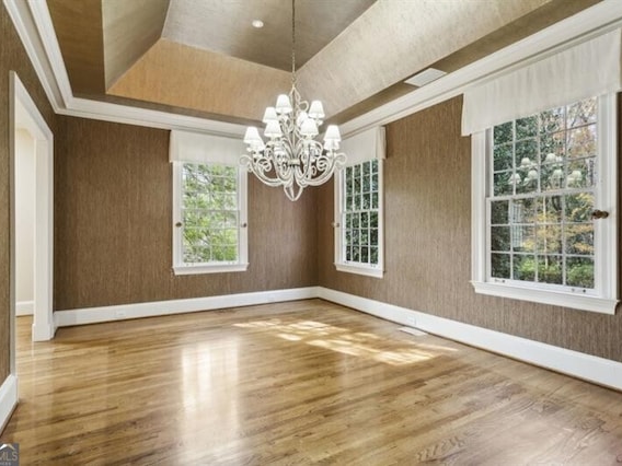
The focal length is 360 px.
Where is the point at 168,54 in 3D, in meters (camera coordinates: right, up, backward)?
(-1.67, 2.09, -4.15)

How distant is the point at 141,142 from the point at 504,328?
5.00 m

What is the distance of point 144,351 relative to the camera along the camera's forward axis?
11.7 feet

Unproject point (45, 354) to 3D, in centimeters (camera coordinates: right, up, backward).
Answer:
(-260, -119, -344)

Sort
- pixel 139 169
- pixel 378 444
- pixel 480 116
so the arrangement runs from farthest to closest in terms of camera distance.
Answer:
pixel 139 169, pixel 480 116, pixel 378 444

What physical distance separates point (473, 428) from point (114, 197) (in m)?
4.76

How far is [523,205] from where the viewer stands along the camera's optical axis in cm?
348

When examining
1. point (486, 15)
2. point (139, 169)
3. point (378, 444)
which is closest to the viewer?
point (378, 444)

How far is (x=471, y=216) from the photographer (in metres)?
3.86

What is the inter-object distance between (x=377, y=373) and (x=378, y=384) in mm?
224

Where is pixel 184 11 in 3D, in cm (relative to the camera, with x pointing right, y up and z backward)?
(-124, 217, -348)

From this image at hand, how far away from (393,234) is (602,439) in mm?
3028

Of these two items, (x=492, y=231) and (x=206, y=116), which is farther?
(x=206, y=116)

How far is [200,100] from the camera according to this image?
4.76m

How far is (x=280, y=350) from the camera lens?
3.64 metres

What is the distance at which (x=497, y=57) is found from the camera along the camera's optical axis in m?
3.43

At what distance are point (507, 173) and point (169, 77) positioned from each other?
398 cm

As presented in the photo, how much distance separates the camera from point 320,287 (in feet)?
21.1

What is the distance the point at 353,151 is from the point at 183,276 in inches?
124

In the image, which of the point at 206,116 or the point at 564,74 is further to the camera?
the point at 206,116

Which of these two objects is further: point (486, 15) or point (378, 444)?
point (486, 15)

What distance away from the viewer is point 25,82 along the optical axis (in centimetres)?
279

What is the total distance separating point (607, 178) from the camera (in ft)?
9.30
